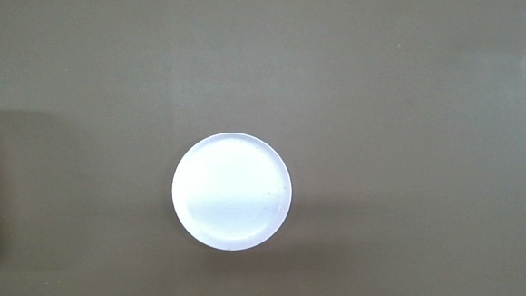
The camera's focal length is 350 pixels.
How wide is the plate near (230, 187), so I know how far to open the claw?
186 mm.
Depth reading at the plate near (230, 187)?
562 mm.
